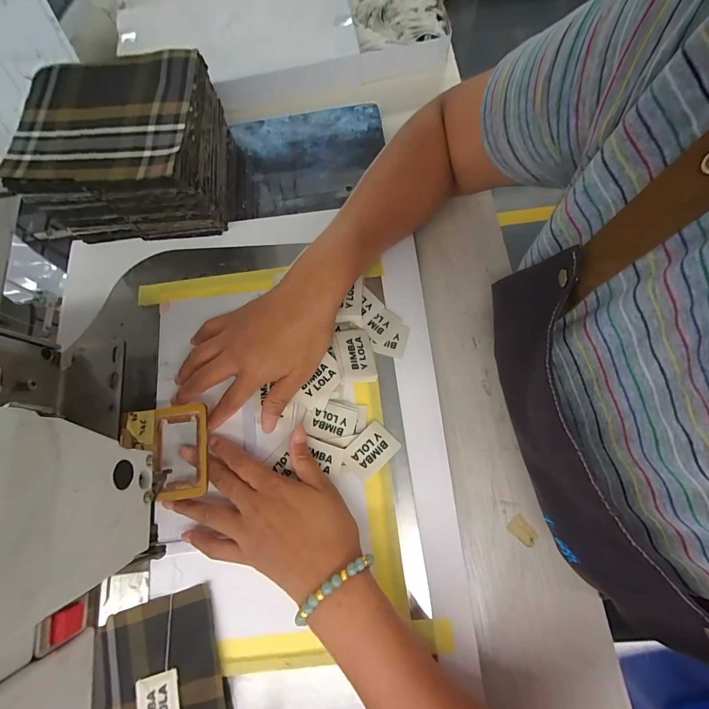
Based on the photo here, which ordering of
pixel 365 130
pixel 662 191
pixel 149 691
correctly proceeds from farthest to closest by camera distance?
pixel 365 130, pixel 149 691, pixel 662 191

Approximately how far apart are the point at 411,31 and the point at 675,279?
448mm

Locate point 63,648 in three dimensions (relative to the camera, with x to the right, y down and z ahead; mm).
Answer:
(-141, 142, 158)

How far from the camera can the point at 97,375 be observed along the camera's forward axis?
1.010 ft

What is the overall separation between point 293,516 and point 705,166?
32.0cm

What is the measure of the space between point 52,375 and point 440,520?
0.383m

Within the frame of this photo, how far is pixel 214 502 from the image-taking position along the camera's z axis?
0.293 metres

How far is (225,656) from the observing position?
267mm

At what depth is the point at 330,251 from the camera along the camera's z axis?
11.07 inches

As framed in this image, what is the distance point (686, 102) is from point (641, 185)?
0.038 metres

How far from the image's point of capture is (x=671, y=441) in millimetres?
177

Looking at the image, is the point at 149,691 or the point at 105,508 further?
the point at 149,691

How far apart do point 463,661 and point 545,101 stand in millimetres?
418

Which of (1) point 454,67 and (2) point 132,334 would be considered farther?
(1) point 454,67

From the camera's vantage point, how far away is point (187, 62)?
1.031 feet

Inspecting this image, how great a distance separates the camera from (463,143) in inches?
11.93

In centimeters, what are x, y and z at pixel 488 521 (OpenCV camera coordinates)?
(12.2, 15.3, 29.7)

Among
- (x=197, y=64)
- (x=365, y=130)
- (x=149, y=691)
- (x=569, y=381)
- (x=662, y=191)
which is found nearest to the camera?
(x=662, y=191)

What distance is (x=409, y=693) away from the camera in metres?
0.194

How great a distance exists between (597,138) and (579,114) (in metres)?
0.024

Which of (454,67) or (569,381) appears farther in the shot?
(454,67)

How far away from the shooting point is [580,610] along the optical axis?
0.926ft

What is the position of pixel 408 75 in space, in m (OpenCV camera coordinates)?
(0.072, -0.371, 0.438)
